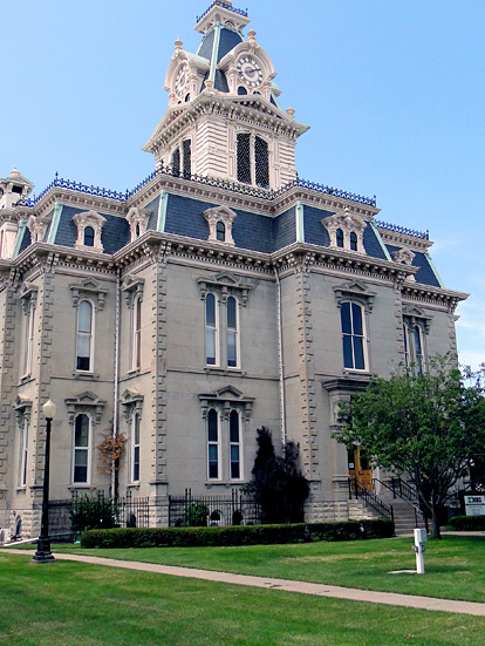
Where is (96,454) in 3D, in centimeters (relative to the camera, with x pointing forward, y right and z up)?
(3580, -684, -613)

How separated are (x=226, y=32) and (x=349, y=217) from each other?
63.0 feet

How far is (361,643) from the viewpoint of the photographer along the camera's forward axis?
10009mm

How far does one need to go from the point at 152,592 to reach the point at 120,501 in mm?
19739

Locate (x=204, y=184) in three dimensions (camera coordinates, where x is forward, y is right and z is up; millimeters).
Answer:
(38126, -1928, 7003)

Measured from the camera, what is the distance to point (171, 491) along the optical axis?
3322 cm

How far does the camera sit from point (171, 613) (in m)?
12.9

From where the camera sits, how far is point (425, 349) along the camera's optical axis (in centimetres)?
4492

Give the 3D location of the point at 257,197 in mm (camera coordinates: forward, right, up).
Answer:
(40204, 780, 6693)

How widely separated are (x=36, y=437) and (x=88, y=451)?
261 centimetres

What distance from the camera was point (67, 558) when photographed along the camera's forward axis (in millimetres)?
24579

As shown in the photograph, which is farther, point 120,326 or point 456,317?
point 456,317

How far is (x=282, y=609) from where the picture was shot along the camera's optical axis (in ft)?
42.8

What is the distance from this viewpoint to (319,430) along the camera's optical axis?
3582cm

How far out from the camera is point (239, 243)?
3840 centimetres

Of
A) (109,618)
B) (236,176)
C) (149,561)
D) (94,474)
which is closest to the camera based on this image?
(109,618)

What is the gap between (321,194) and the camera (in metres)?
40.0

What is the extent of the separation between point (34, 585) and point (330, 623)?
337 inches

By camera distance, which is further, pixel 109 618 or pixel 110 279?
pixel 110 279

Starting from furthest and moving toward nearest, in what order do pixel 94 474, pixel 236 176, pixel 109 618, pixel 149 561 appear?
1. pixel 236 176
2. pixel 94 474
3. pixel 149 561
4. pixel 109 618

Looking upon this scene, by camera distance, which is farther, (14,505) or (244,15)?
(244,15)

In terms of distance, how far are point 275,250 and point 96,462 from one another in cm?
1390

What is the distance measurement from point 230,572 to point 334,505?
53.6 feet
